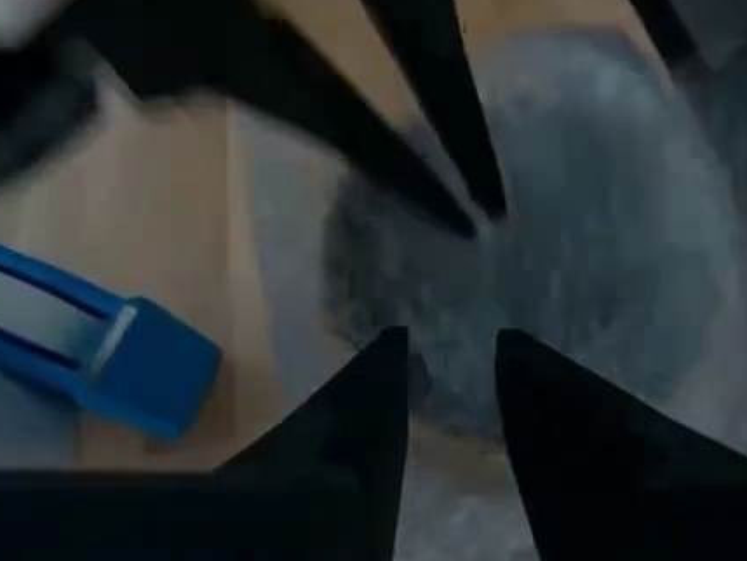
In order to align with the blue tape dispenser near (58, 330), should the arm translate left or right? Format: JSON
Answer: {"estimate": "left"}
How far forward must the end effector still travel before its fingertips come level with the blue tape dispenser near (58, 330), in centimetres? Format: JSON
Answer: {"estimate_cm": 11.1}
